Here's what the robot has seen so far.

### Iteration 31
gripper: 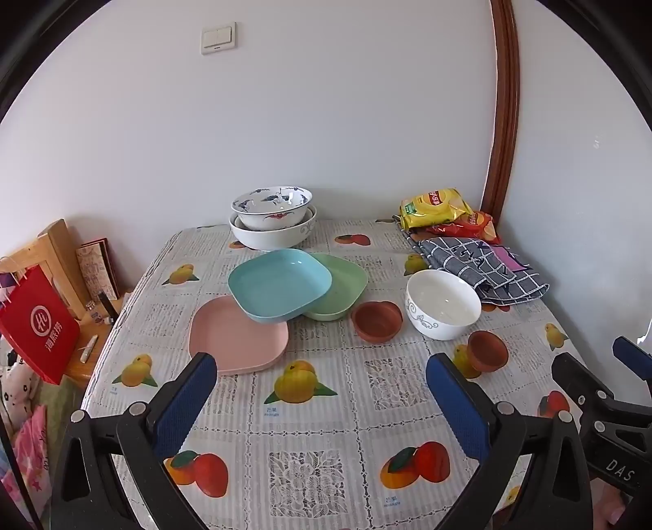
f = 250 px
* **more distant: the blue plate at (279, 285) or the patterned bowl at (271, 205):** the patterned bowl

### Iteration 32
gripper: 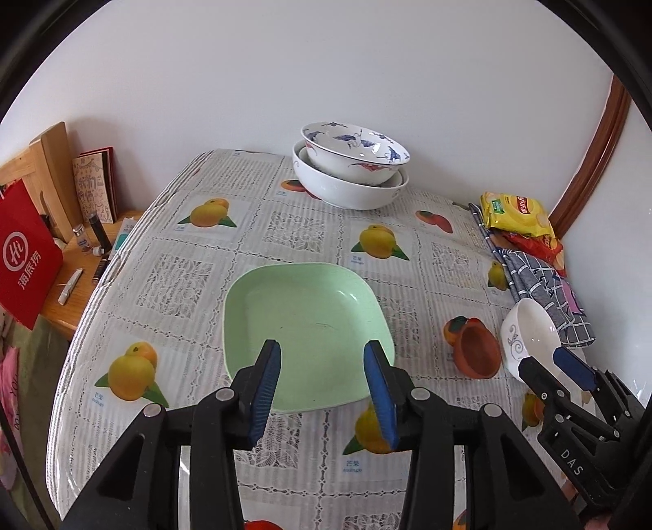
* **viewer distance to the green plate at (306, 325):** 243 millimeters
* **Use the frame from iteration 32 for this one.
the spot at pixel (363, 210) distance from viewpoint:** 403 millimeters
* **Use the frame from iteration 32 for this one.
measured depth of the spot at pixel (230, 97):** 378 millimeters
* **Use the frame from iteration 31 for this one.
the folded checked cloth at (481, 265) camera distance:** 459 millimeters
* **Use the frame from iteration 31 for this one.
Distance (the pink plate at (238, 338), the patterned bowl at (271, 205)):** 377 millimeters
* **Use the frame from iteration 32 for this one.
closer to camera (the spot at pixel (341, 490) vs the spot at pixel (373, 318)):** the spot at pixel (341, 490)
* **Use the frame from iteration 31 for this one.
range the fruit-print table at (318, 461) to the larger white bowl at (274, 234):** 390 millimeters
